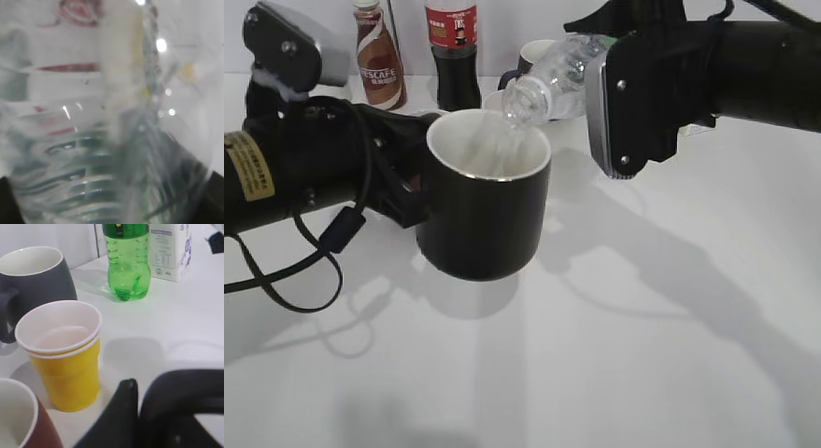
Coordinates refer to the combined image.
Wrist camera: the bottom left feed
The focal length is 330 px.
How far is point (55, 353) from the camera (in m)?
0.258
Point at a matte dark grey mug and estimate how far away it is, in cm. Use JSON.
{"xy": [29, 286], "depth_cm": 37.1}
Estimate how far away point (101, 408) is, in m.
0.313
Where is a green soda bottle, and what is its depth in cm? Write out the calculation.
Position in the image: (124, 230)
Edges: (103, 233), (148, 232)
Apparent size = sqrt((148 - 103)**2 + (233 - 232)**2) = 45 px
Real size ~ 6.1 cm
Distance = focal length * real size / apparent size = 330 * 6.1 / 45 = 44.7 cm
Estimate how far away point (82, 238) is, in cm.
59.3
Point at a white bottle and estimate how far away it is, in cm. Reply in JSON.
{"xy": [169, 235], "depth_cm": 50.5}
